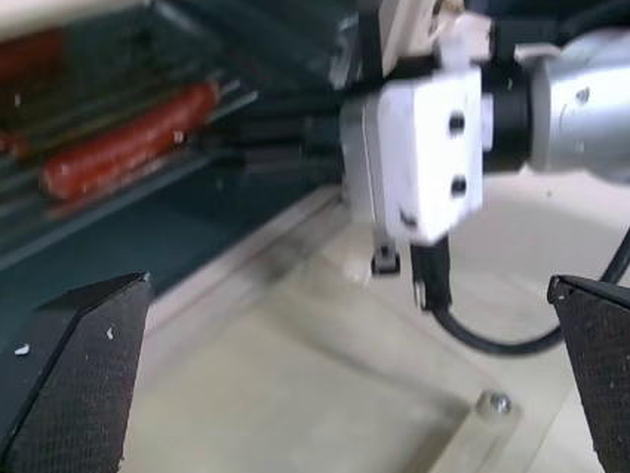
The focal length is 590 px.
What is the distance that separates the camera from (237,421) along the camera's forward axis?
25.4 cm

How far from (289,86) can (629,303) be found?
0.257 metres

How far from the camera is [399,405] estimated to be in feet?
0.896

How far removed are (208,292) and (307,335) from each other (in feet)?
0.178

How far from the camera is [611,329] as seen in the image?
3.44 inches

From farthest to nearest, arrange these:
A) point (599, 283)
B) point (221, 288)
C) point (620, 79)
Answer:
point (221, 288) → point (620, 79) → point (599, 283)

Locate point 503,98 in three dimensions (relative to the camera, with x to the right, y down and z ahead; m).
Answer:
(0.071, -0.052, 0.222)

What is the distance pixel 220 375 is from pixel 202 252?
2.52 inches

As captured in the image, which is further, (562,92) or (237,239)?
(237,239)

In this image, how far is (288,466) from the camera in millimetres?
243

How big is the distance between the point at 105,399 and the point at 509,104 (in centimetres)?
18.9

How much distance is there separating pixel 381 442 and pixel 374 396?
0.92 inches

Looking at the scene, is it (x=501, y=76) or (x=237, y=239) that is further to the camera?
(x=237, y=239)

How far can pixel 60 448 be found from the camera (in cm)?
6.7

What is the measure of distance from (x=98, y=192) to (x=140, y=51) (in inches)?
4.85

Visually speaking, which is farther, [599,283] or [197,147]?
[197,147]

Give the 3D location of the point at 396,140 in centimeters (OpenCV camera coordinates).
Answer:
(2.6, -3.1, 19.1)

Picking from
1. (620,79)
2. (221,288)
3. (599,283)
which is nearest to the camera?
(599,283)

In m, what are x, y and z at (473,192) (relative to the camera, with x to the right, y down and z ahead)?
(0.055, -0.015, 0.203)

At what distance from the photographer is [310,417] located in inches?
10.29

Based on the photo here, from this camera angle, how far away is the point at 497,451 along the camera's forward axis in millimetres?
263

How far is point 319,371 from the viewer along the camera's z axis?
0.280 metres

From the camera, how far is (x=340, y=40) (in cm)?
28.7
